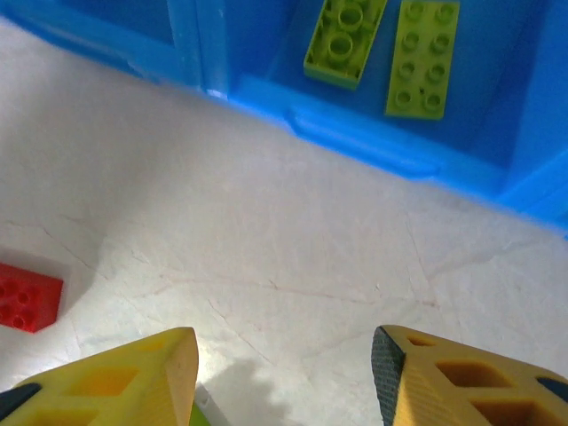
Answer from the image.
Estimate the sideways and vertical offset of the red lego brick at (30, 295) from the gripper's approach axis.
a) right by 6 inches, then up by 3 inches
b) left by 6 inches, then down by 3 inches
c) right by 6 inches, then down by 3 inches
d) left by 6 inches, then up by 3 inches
b
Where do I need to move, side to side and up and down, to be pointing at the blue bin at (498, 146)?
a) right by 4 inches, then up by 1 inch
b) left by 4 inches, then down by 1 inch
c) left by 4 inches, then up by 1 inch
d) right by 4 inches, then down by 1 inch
a
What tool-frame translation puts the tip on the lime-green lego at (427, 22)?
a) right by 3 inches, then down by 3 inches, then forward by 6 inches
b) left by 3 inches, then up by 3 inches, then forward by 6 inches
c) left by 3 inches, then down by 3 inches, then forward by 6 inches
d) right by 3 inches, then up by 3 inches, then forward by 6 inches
d
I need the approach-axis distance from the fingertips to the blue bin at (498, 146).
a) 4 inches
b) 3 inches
a
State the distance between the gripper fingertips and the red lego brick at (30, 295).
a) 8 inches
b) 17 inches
a
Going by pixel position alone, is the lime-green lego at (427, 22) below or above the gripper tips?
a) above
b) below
a
